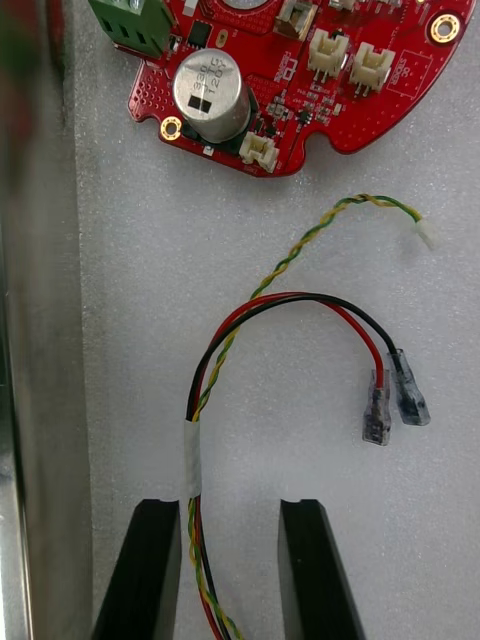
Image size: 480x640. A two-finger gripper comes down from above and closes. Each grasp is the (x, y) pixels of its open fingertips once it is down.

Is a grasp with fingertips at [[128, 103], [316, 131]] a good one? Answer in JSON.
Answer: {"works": true}

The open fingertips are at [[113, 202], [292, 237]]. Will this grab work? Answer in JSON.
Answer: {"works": false, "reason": "misses"}

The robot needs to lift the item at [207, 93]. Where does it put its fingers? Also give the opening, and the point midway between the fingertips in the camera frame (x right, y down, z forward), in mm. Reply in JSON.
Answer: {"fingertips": [[149, 125], [298, 110]], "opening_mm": 38, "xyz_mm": [-3, -50, 98]}

